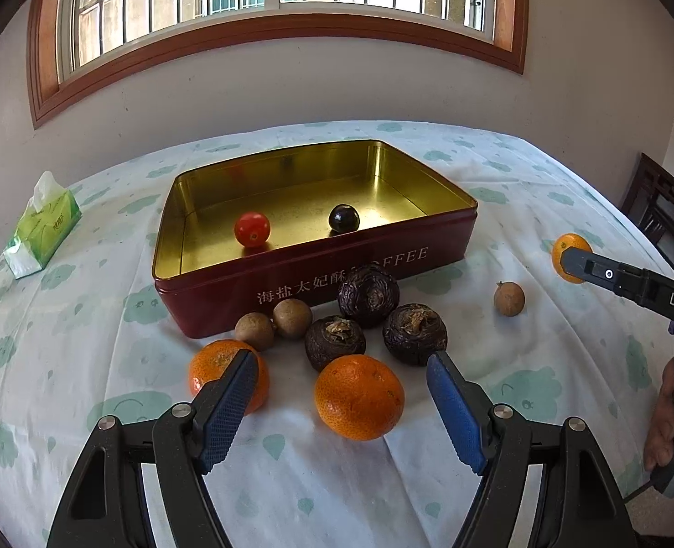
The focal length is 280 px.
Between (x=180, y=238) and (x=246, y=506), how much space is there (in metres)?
0.219

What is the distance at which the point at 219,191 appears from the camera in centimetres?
27.9

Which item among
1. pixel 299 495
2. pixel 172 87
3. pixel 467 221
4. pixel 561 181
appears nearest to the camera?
pixel 299 495

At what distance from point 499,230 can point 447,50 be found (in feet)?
2.168

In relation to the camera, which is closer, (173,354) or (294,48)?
(173,354)

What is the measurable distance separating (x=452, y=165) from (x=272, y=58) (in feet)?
1.639

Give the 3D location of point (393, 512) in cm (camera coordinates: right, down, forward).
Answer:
(2.5, 11.0, 9.2)

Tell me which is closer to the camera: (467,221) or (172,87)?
(467,221)

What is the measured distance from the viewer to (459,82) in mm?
624

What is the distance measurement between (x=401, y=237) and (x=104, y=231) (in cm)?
35.7

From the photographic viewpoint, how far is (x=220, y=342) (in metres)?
0.132

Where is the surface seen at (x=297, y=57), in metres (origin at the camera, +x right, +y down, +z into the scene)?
(-0.098, -0.525, 0.526)

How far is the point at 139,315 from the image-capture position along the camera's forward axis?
175 mm

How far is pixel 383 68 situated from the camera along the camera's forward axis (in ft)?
1.903

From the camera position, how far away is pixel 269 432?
12.3 cm

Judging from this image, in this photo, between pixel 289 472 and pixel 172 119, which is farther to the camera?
pixel 172 119

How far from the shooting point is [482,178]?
362 millimetres

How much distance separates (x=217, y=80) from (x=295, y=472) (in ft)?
2.453

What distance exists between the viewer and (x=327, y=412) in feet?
0.363

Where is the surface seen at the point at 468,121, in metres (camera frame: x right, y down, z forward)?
(0.409, -0.481, 0.713)

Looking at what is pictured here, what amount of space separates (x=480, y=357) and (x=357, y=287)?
0.090 m

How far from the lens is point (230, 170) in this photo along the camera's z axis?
10.64 inches

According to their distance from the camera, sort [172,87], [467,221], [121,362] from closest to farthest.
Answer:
[121,362] → [467,221] → [172,87]
